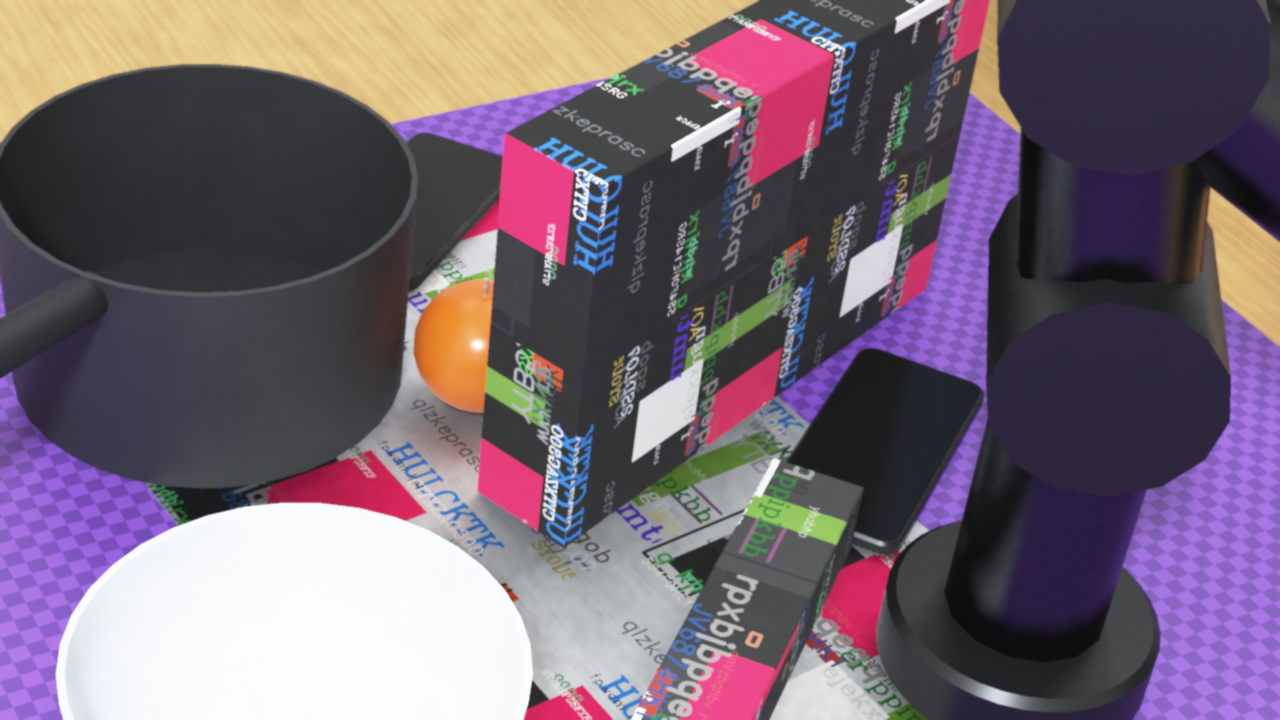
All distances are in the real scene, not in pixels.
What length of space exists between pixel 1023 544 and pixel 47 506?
1.471 ft

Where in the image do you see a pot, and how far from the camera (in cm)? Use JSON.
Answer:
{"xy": [204, 223], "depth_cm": 120.9}

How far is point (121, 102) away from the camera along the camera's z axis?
1147 mm

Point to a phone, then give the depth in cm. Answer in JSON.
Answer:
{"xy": [889, 439], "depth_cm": 114.2}

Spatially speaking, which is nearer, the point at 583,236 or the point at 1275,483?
the point at 583,236

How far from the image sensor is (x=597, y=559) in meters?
1.062

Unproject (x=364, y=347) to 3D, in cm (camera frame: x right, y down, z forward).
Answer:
(-13.0, -0.6, 107.4)

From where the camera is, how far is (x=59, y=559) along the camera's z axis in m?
1.027

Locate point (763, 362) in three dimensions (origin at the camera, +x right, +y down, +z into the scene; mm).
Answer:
(62, 1, 1142)

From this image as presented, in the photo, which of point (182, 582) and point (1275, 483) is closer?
point (182, 582)

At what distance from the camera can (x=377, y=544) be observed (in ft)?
3.143

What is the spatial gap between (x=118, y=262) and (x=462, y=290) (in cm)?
20.7

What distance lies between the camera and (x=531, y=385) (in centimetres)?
102.8

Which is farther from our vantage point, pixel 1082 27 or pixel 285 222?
pixel 285 222

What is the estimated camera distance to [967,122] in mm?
1414

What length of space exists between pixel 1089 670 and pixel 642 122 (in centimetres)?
30.8

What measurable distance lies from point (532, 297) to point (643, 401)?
0.292 ft

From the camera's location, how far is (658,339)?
1042 millimetres

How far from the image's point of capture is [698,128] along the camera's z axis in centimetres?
98.4
